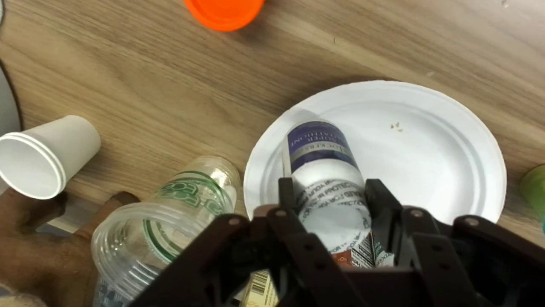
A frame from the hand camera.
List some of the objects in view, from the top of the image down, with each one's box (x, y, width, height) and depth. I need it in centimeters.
white plate: [244, 81, 262, 143]; 26.1 cm
white paper cup: [0, 116, 100, 83]; 28.5 cm
clear plastic cup: [92, 156, 149, 150]; 24.1 cm
brown wooden hand: [0, 189, 138, 118]; 25.7 cm

